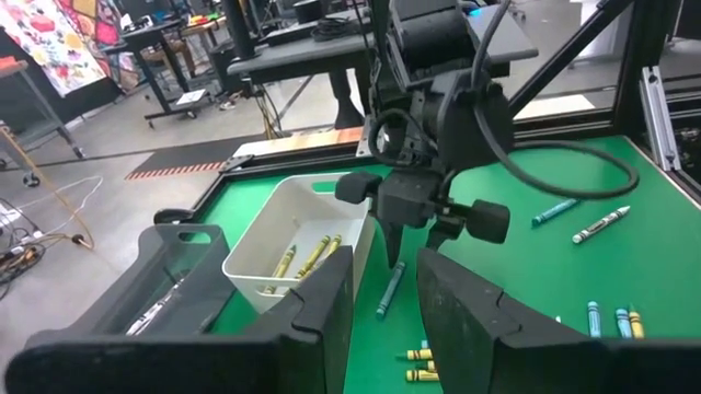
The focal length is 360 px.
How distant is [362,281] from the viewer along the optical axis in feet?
1.421

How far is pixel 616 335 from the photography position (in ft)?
1.031

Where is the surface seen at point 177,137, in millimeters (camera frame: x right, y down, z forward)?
(-1773, -636, 3562)

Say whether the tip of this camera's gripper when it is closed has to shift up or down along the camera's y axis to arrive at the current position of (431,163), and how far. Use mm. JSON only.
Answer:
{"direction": "up", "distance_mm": 56}

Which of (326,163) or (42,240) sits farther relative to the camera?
(42,240)

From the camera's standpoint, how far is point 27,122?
353.2 centimetres

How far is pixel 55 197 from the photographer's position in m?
3.030

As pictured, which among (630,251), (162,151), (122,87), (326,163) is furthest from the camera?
(122,87)

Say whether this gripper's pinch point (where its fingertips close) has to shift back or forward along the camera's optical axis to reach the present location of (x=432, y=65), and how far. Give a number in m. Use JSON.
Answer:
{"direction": "forward", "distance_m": 0.215}

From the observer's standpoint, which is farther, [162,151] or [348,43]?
[162,151]

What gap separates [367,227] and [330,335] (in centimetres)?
38.8

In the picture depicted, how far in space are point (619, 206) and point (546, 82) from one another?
0.216 m

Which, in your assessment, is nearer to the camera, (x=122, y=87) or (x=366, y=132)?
(x=366, y=132)

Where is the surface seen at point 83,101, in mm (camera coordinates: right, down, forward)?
(-3732, -1371, 4852)

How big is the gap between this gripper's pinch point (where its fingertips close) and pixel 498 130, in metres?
0.205

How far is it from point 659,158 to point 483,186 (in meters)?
0.236

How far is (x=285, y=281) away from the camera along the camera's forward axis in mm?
349

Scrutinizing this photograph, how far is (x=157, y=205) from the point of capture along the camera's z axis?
254.7cm

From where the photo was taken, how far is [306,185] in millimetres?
518

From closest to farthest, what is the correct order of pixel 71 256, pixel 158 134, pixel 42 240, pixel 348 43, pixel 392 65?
pixel 392 65
pixel 348 43
pixel 71 256
pixel 42 240
pixel 158 134

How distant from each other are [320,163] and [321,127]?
2.406 metres

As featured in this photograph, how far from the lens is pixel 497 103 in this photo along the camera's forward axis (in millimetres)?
269

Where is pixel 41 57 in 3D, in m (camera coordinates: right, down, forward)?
(-3.980, -1.820, 4.473)

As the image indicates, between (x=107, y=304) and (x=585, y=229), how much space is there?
59.2 cm

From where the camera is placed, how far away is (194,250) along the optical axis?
0.491 meters

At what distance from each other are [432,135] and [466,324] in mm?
252

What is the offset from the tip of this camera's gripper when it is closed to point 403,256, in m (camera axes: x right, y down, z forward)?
(0.053, 0.052, 0.341)
